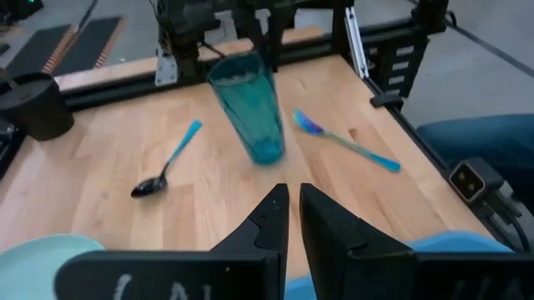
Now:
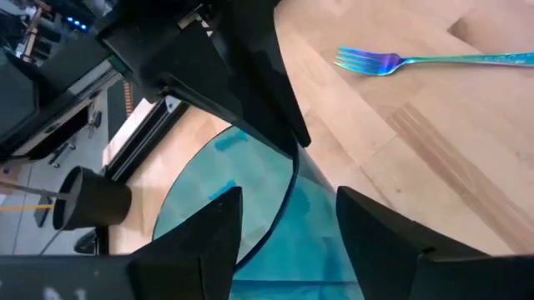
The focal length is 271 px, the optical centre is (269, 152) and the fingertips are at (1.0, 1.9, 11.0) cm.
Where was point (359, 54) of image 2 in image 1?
[304, 117]
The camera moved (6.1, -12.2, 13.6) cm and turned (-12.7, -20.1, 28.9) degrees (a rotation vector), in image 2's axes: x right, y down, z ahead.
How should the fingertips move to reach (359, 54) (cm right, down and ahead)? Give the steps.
In image 1: (304, 117)
Lens distortion: small
With the camera's turn undone = (304, 117) rotated by (12.7, 20.1, -28.9) degrees = (368, 6)
Disparity in y = 6 - 54 = -48 px
Pixels from centre = 6 - 152 = -146 px
Depth = (focal length * move down - pixels from centre * move ahead) / disparity = (271 * (-12.2) - (-146) * 13.6) / (-48) = (-3306.2 - (-1985.6)) / (-48) = -1320.6 / (-48) = 27.5 cm
Right of the camera = (x - centre x) * depth / focal length = (359 - 269) * 27.5 / 271 = 9.1 cm
Down from the camera = (y - centre y) * depth / focal length = (54 - 152) * 27.5 / 271 = -9.9 cm
Offset = (right, down, depth) - fingertips = (9.1, -9.9, 27.5) - (1.0, 1.9, 11.0) = (8.1, -11.8, 16.5) cm
Between the fingers? no
